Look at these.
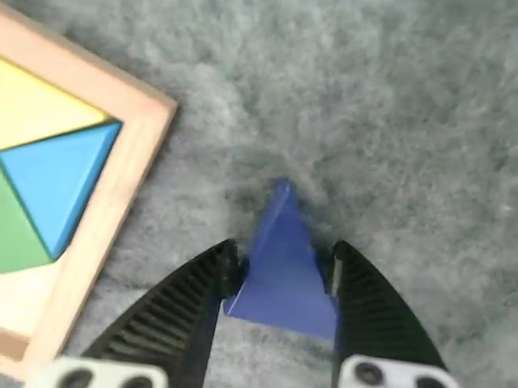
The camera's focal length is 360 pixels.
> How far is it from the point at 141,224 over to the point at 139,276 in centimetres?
2.1
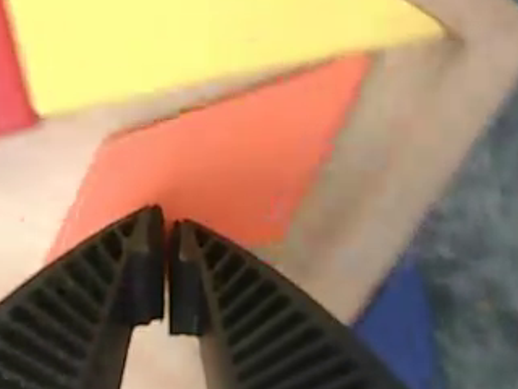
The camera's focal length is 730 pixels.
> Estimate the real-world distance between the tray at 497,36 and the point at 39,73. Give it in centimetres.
7.7
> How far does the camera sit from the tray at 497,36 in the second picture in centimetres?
12.1
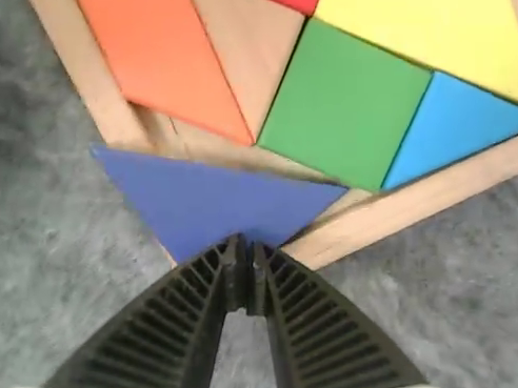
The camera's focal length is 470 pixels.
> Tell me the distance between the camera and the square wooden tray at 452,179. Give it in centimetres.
12.8
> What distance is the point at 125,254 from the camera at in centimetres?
13.6
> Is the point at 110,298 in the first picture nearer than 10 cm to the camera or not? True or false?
false
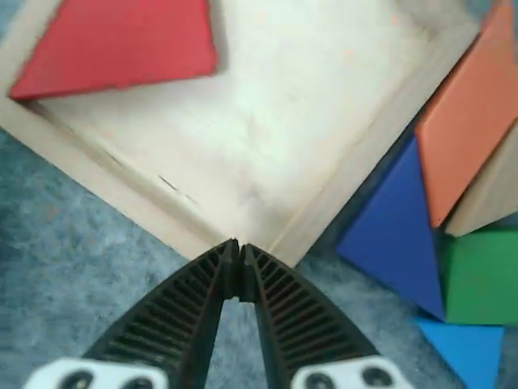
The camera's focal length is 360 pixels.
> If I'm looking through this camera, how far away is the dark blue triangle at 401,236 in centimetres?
13.1
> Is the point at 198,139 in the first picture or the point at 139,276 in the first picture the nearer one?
point at 198,139 in the first picture
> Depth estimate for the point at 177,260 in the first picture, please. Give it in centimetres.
12.7
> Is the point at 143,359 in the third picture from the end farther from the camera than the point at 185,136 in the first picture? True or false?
true
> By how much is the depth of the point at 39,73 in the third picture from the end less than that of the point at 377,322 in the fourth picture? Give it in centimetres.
2.2
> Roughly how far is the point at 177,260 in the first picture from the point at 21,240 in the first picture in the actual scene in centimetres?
4.7
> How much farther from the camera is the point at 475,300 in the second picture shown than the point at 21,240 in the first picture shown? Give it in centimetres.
2.3
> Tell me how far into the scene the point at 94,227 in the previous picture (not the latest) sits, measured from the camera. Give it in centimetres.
13.5
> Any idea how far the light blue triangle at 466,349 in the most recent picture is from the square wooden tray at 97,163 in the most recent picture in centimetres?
15.3
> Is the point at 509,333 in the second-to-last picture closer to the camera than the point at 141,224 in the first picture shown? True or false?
false
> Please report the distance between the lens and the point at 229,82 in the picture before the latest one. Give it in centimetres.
12.0
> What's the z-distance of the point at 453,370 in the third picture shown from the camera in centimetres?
14.7
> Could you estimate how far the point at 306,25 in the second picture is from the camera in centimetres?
12.2
